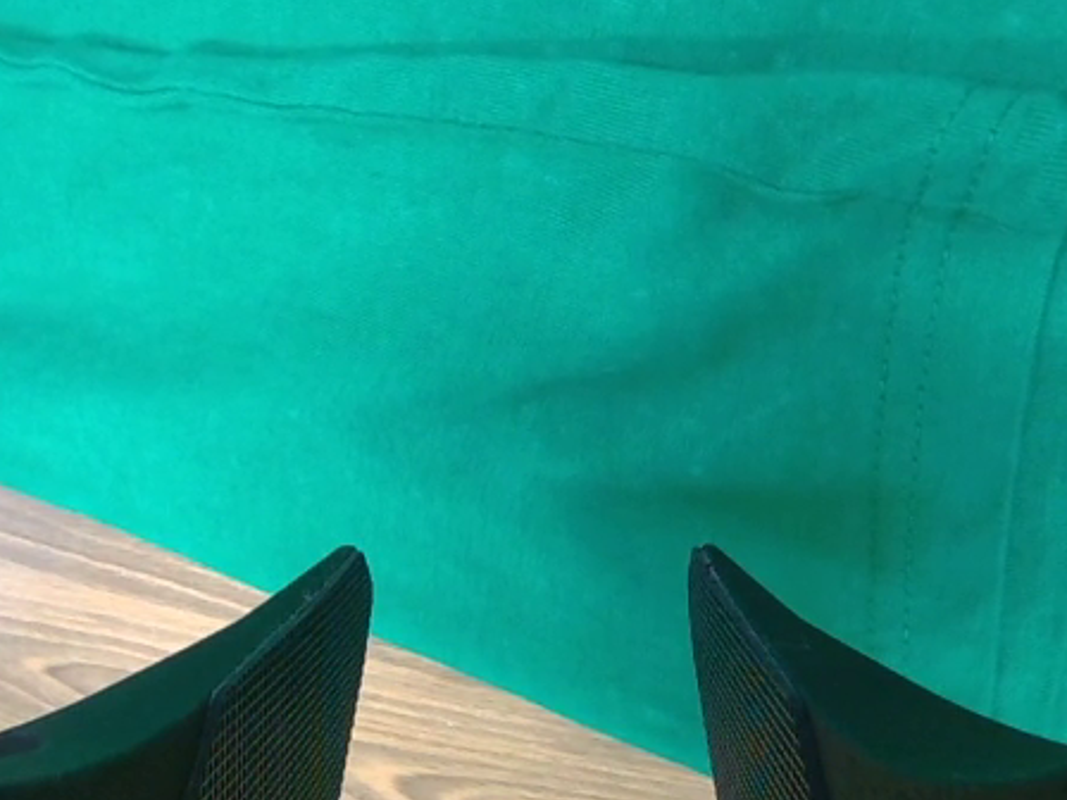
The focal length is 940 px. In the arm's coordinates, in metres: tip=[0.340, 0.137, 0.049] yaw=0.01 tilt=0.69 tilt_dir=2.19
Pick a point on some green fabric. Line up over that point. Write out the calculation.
Green fabric: at (525, 234)
Spot straight below the gripper: (604, 494)
Error right in the image ≈ -0.015 m
Error up in the image ≈ 0.048 m
Image right, in the arm's axes = (cos(yaw), sin(yaw)) = (cos(0.01), sin(0.01)) = (1.000, 0.010)
Image up, in the arm's axes = (-sin(yaw), cos(yaw)) = (-0.010, 1.000)
Move = error right × image right + error up × image up = -0.015 × (1.000, 0.010) + 0.048 × (-0.010, 1.000) = (-0.015, 0.048) m
Goal = tip + move = (0.340, 0.137) + (-0.015, 0.048) = (0.325, 0.185) m
Length of the move = √((-0.015)² + 0.048²) = 0.050 m
Lined up before the move (within 0.02 m)? 0.050 ≥ 0.02, so no
